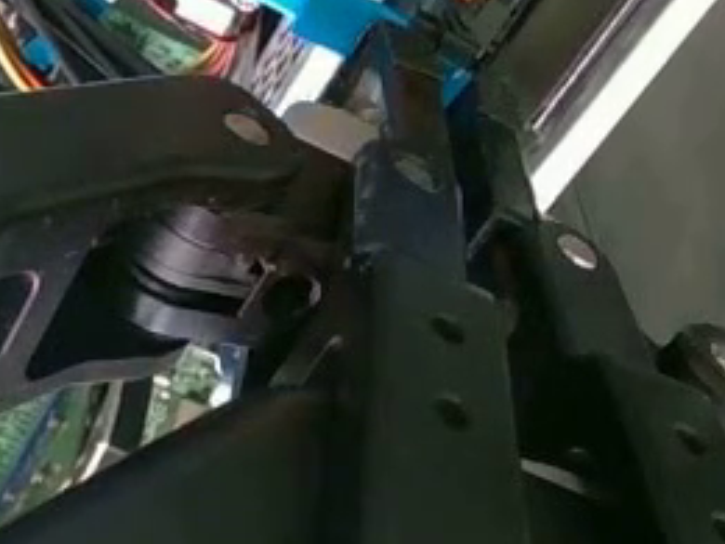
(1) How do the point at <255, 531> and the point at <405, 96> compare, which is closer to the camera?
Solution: The point at <255, 531>, by the look of it.
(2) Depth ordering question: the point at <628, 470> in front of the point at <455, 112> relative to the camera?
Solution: Yes.
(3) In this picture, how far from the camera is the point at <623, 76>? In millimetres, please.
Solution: Roughly 160 mm.
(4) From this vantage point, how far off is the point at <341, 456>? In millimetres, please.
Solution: The camera is 79 mm from the point at <341, 456>.
